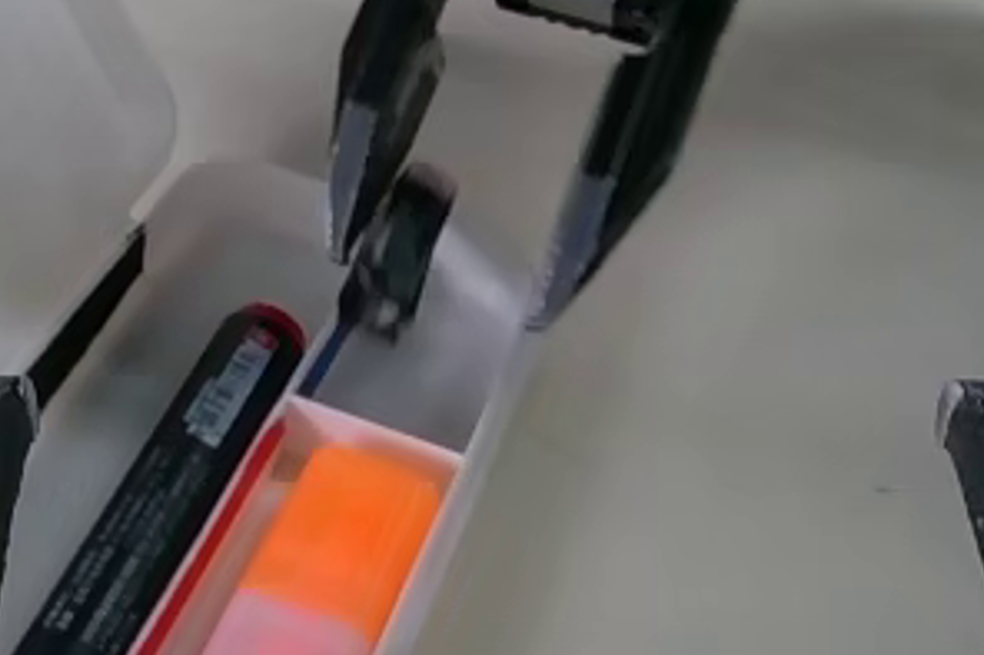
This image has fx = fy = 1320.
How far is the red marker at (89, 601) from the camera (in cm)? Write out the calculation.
Physical size ≈ 1.6 cm
Edge pixels: (58, 582), (138, 630)
Size in pixels = √((138 − 58)² + (630 − 582)²) = 93 px
Depth = focal length × physical size / size in pixels = 1320 × 1.6 / 93 = 22.7 cm
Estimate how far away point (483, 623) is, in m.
0.245
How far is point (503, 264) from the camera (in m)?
0.305
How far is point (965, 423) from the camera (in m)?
0.099
